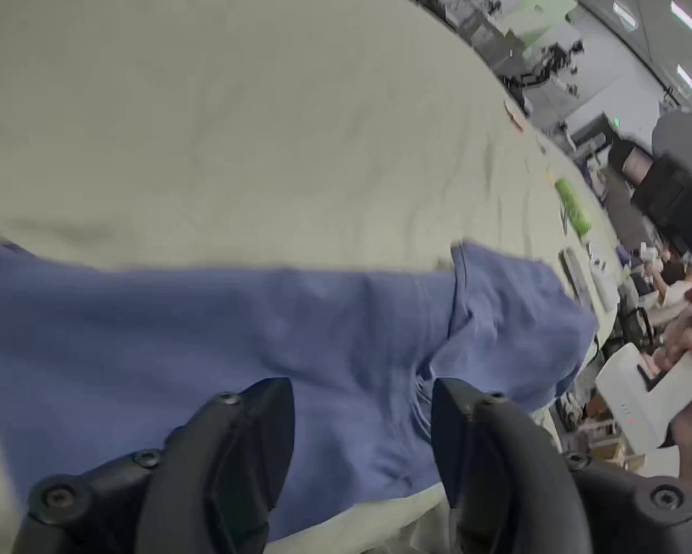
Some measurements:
Question: Distance from camera: which is greater, point (266, 58) or point (378, 84)?
Answer: point (378, 84)

Question: Distance from camera: which is greater, point (374, 57) or point (203, 90)?
Answer: point (374, 57)

Question: Distance from camera: which is greater, point (429, 220) or point (196, 224)?
Answer: point (429, 220)

Question: If I'm looking through this camera, how far away is point (582, 75)? Roughly is fine.
Answer: approx. 300 cm

Question: What's the as-the-crow-flies distance from point (378, 84) to point (582, 75)? Roughly is fine.
Answer: approx. 506 cm

Question: Estimate how far point (196, 224) lies from point (203, 90) in the physical scene. Roughly is fine.
Answer: approx. 11 cm

